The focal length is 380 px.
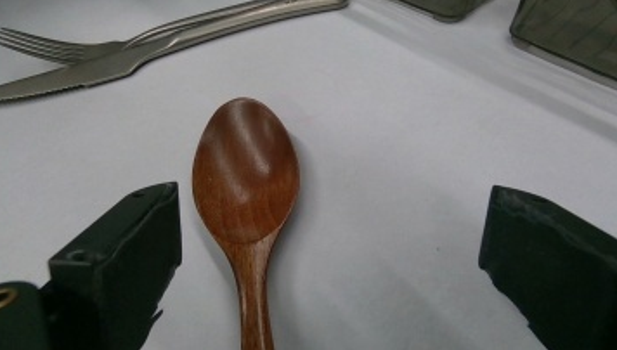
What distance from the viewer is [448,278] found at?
0.411ft

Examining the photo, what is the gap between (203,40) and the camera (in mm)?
221

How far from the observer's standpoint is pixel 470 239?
0.435 feet

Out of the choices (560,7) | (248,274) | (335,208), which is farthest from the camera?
(560,7)

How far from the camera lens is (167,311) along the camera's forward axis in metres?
0.125

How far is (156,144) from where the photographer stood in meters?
0.174

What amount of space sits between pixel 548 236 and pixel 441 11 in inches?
6.70

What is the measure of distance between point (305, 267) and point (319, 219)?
20 millimetres

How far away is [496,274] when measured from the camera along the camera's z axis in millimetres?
91

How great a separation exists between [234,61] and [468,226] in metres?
0.146

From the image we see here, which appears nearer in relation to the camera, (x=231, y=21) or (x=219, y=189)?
(x=219, y=189)

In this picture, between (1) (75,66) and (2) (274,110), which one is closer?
(2) (274,110)

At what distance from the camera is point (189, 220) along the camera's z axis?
0.146m

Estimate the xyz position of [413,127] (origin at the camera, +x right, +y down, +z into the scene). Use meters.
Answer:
(0.046, -0.021, 0.166)

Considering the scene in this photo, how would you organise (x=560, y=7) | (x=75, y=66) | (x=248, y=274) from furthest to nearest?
1. (x=75, y=66)
2. (x=560, y=7)
3. (x=248, y=274)

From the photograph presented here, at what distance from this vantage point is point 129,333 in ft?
0.198

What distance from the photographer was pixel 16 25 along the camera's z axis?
0.852 feet

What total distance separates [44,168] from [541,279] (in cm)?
19.6

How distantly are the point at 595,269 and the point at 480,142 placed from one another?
0.100 meters

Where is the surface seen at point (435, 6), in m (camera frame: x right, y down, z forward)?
(0.070, -0.093, 0.209)

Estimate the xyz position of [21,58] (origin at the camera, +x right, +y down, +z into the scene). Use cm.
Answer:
(-18.5, -7.5, 23.2)

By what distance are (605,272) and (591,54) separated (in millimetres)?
147

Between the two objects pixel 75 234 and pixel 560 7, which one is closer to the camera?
pixel 75 234
